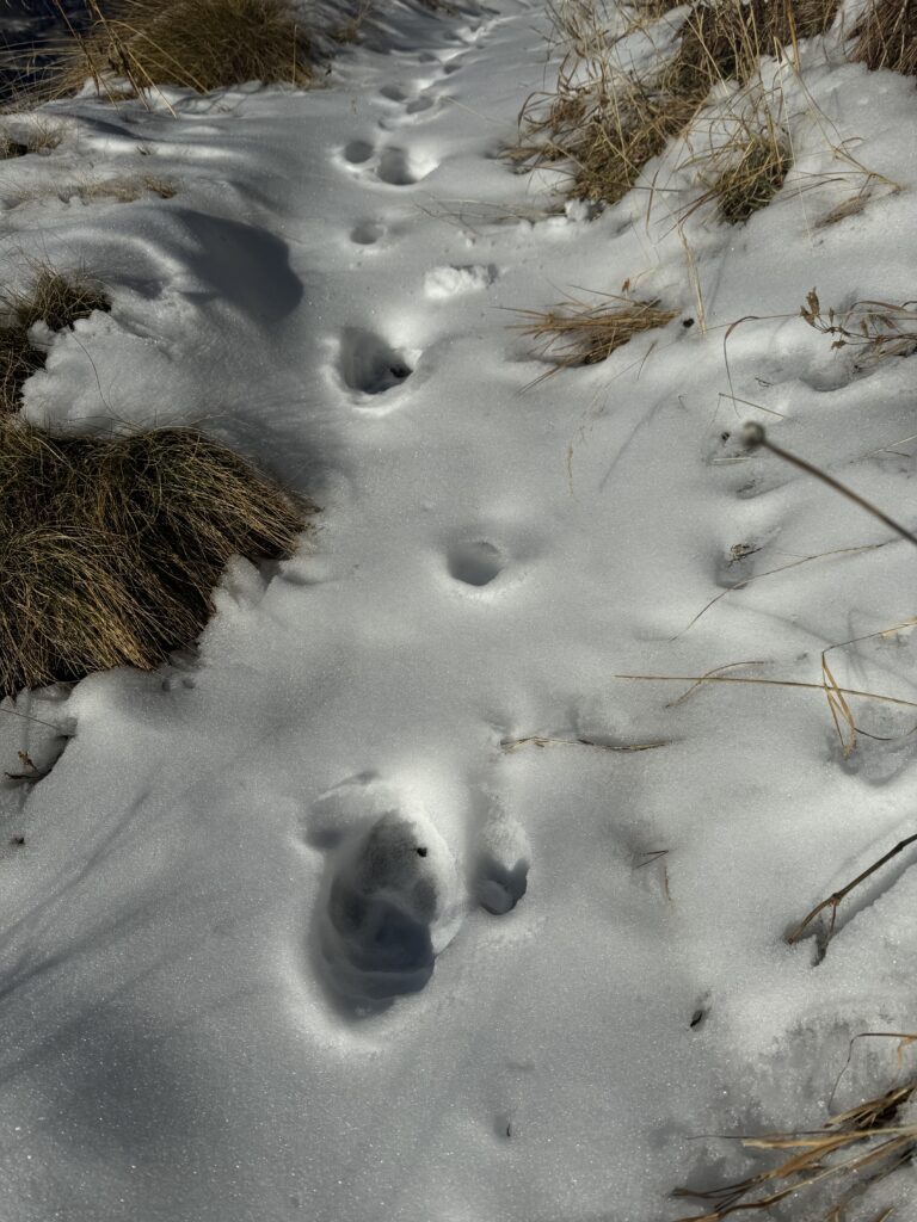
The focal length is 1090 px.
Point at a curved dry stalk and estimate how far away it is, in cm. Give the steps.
Position in the image: (576, 744)
Opposite edges: (500, 742), (668, 746)
Apparent size = sqrt((668 - 500)^2 + (746 - 742)^2) = 168 px
Physical size: about 23.3 cm
Distance from the camera = focal length * physical size / apparent size = 1090 * 23.3 / 168 = 151.2 cm
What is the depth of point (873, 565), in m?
1.431
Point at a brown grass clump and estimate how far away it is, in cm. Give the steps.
Position in the image: (592, 327)
Opposite edges: (524, 334), (676, 312)
Apparent size = sqrt((676 - 524)^2 + (334 - 312)^2) = 154 px
Physical size: about 28.2 cm
Distance from the camera = focal length * physical size / apparent size = 1090 * 28.2 / 154 = 199.6 cm
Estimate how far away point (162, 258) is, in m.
2.131
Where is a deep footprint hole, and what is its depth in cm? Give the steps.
Position in the image: (370, 363)
Opposite edges: (342, 344), (401, 383)
Apparent size = sqrt((401 - 342)^2 + (383 - 344)^2) = 71 px
Physical size: about 14.3 cm
Distance from the camera = focal length * physical size / apparent size = 1090 * 14.3 / 71 = 219.5 cm
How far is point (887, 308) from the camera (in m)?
1.648
